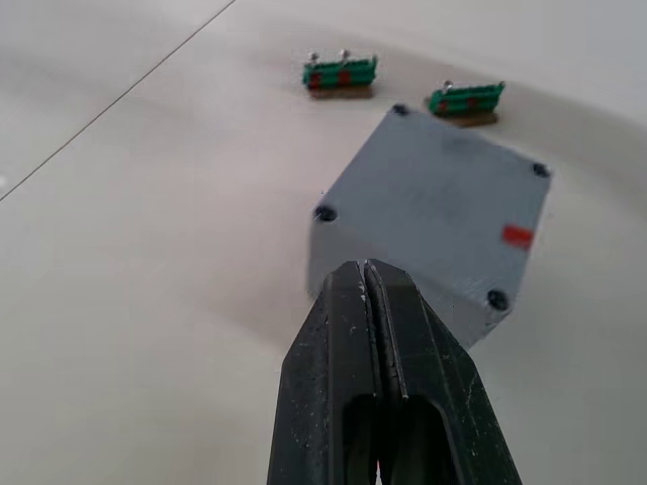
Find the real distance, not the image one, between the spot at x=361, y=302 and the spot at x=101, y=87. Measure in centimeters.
24.7cm
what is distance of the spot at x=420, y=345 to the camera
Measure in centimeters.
6.5cm
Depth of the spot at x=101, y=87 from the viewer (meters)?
0.244m
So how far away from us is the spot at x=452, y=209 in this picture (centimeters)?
13.9cm
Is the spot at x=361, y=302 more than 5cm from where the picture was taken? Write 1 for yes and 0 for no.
1
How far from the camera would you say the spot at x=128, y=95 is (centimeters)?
24.1cm
